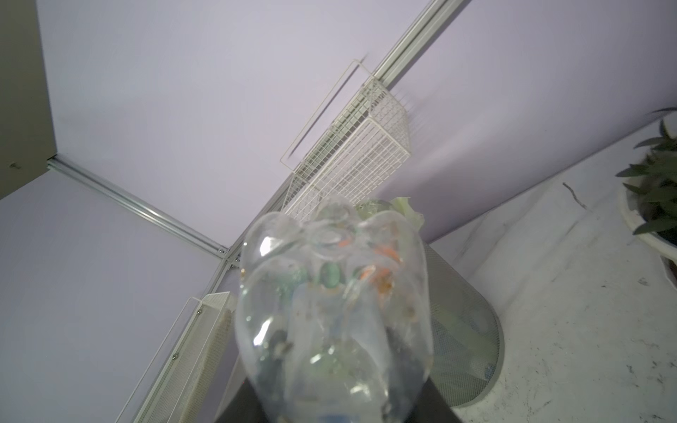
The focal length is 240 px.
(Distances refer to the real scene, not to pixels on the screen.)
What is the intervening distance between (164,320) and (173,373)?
5.22 inches

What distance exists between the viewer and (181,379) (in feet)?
1.990

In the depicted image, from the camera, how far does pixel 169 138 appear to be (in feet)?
1.904

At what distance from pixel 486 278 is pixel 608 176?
256 mm

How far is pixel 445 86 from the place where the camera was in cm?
43.0

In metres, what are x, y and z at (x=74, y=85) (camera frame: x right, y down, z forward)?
(-0.578, -0.249, 0.527)

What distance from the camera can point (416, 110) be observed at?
0.464 m

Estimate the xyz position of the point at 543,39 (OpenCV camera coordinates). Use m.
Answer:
(0.323, -0.240, 0.367)

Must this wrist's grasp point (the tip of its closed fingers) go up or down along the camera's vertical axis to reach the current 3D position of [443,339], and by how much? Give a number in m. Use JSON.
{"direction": "down", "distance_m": 0.124}

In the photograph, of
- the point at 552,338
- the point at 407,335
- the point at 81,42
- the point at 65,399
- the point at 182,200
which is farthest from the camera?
the point at 182,200

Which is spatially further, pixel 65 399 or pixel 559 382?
pixel 65 399

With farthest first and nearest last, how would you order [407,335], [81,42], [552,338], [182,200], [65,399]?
[182,200], [65,399], [81,42], [552,338], [407,335]

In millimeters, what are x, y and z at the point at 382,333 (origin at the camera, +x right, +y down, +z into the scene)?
(13, 32, 63)

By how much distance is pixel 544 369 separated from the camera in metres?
0.346

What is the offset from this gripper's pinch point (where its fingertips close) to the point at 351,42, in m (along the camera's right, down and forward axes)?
(0.029, -0.307, 0.306)

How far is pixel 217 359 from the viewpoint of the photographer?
1.937 ft

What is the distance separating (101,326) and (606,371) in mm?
966

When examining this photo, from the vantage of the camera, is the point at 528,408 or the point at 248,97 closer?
the point at 528,408

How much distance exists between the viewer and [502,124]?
1.495 ft

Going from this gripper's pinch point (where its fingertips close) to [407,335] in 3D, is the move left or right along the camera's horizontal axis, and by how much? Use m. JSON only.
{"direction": "right", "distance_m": 0.022}

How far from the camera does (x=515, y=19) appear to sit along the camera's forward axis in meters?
0.356

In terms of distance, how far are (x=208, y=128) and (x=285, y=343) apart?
0.589 m

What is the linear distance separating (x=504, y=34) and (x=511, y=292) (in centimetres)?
40.7

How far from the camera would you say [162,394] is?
1.895 feet

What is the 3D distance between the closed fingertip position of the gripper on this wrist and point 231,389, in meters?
0.772

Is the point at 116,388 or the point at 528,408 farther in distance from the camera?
the point at 116,388

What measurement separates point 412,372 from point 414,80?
0.461 metres
